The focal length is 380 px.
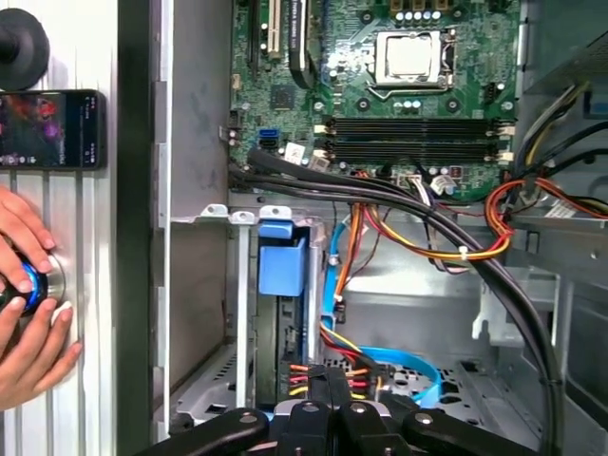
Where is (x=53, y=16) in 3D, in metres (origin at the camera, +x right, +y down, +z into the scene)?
(-0.262, -0.225, 0.388)

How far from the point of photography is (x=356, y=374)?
0.688 feet

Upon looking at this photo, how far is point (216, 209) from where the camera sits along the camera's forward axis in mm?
206

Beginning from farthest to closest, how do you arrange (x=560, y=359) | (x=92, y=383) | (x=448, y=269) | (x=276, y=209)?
(x=92, y=383), (x=448, y=269), (x=560, y=359), (x=276, y=209)

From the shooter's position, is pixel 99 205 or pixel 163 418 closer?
pixel 163 418

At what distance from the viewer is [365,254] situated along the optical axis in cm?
35.5

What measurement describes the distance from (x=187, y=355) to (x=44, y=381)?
0.771 feet

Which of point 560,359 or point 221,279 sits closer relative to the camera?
point 560,359

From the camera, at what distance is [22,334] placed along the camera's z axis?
37.3cm

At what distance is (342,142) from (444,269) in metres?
0.138

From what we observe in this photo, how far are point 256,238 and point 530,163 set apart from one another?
0.235 m

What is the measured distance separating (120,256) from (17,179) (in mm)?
310

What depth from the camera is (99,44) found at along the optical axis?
1.255 feet

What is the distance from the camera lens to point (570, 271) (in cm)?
22.3

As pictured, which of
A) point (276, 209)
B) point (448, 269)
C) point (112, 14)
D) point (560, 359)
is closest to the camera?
point (276, 209)

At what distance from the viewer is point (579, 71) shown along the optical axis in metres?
0.268

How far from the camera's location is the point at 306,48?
0.267 metres

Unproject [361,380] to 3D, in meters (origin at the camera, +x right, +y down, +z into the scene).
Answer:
(0.032, 0.083, 0.210)

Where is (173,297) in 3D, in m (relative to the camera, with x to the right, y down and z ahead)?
(-0.090, 0.045, 0.257)

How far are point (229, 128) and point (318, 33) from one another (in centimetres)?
11.1

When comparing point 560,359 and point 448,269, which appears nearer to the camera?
point 560,359

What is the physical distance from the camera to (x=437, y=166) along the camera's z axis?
32.1cm

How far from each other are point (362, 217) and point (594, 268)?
5.62 inches
